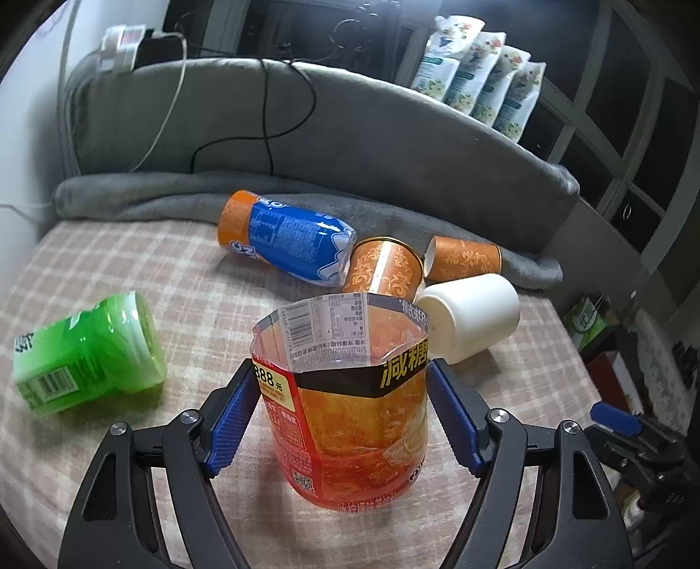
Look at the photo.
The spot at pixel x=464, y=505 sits 139 millimetres from the camera.
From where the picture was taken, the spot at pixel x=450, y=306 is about 196 millimetres away.
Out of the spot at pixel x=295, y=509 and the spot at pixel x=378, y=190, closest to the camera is the spot at pixel x=295, y=509.
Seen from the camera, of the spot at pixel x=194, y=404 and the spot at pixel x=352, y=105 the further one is the spot at pixel x=352, y=105.
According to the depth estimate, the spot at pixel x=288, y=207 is 236 millimetres from the camera.
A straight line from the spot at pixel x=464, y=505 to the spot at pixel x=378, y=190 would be 347 millimetres long.
